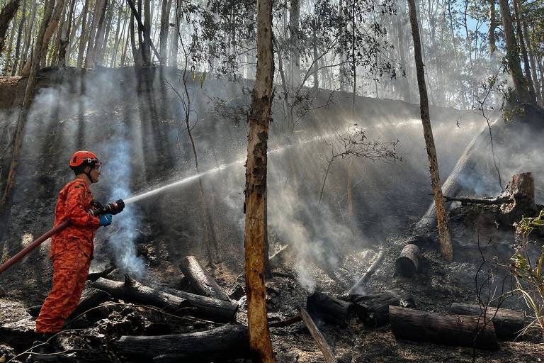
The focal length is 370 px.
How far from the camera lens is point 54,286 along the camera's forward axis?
177 inches

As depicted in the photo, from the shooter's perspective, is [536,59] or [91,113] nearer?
[91,113]

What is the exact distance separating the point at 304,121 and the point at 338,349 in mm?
14263

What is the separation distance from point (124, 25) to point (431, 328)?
38.3 meters

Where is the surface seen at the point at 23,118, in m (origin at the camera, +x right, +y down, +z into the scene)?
(-6.59, -1.66, 9.69)

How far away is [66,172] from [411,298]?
11119mm

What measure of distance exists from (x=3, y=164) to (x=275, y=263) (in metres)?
9.20

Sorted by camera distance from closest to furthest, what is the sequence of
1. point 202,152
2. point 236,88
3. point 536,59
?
point 202,152 → point 236,88 → point 536,59

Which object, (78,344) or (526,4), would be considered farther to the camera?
(526,4)

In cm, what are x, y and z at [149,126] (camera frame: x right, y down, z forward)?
(-518, -233, 1549)

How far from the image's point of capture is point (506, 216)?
8.40 meters

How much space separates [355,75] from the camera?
13320 millimetres

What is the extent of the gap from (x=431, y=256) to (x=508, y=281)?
6.11 ft

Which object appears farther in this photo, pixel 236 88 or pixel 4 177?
pixel 236 88

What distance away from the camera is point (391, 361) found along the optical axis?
4.80 m

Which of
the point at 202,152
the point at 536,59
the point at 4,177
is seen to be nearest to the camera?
the point at 4,177

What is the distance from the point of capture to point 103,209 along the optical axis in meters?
5.09

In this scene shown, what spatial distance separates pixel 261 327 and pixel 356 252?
23.4ft

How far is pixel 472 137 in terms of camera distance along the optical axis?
1872 centimetres

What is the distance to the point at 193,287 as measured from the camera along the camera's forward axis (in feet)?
23.8

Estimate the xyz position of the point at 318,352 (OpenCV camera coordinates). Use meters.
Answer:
(0.64, 2.34, 5.01)

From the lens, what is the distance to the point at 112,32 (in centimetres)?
3800

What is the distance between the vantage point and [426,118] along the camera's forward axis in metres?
9.65
